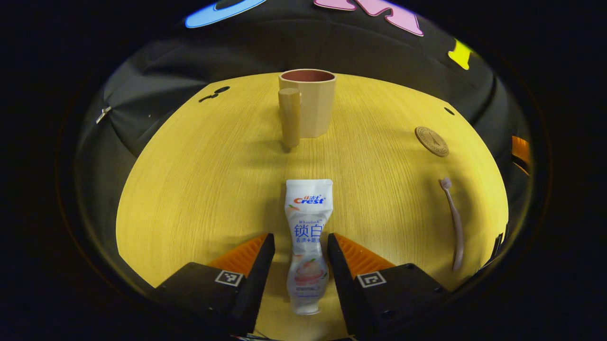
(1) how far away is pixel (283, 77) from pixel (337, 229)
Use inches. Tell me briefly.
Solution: Best guess: 8.6 inches.
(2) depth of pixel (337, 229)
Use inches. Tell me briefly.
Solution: 5.6 inches, roughly.
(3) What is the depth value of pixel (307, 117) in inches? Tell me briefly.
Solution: 7.1 inches, roughly.
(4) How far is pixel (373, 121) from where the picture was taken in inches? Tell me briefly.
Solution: 9.7 inches or so.
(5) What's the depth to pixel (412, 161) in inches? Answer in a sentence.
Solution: It's about 7.7 inches away.
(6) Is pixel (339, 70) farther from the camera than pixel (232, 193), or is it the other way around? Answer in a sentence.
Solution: Pixel (339, 70) is the more distant one.
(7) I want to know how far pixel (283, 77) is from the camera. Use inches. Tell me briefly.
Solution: 6.3 inches or so.
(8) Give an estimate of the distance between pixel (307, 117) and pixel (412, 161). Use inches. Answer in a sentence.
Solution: My estimate is 7.0 inches.
